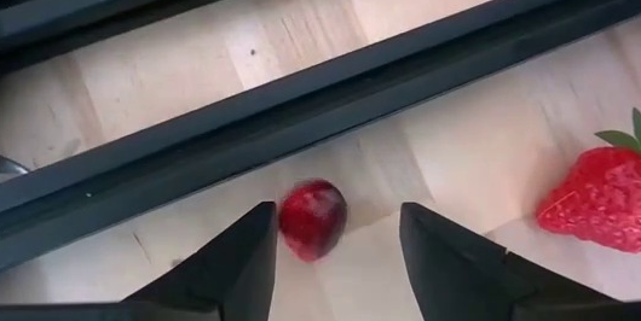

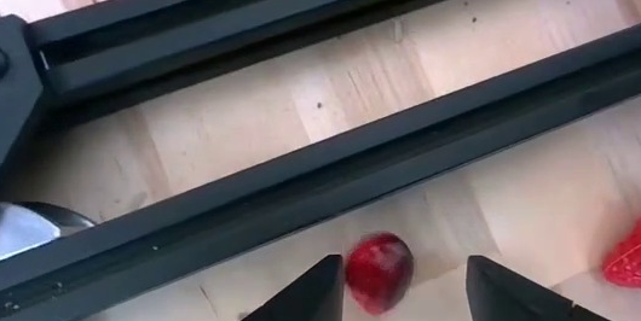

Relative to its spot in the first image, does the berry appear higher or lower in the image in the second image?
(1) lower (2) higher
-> 1
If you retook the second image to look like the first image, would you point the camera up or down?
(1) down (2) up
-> 1
